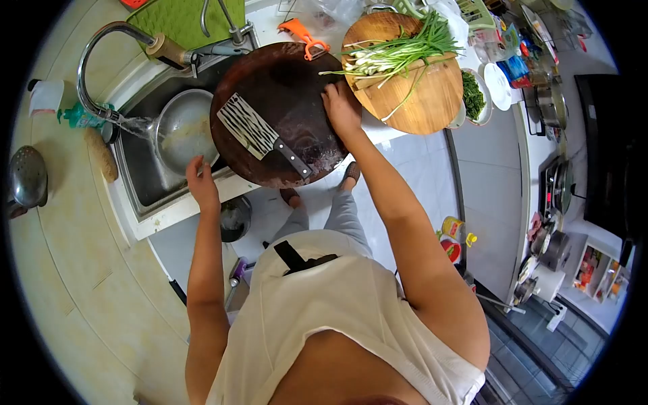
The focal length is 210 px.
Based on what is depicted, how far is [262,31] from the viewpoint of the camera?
1.471ft

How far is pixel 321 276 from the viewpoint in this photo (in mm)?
313

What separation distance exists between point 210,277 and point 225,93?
1.419ft

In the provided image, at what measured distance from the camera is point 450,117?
39.5 centimetres

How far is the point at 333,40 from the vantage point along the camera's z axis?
450mm

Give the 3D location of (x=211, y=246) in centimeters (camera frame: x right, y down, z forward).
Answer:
(-23.6, 11.4, 37.4)

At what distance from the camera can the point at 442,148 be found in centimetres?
137.1

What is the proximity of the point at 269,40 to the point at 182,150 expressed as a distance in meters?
0.473

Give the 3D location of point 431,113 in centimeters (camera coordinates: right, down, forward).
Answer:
(23.6, -17.2, 39.2)

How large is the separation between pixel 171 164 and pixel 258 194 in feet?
2.234

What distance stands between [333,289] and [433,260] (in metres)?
0.152

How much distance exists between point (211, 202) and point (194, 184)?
60mm

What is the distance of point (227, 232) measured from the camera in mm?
1199

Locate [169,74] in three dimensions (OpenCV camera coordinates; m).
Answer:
(-0.495, -0.373, 0.441)

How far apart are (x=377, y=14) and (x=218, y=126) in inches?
18.70

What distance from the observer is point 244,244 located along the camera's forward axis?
1322 millimetres

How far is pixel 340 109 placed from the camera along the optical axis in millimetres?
421

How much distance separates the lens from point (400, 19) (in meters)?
0.336
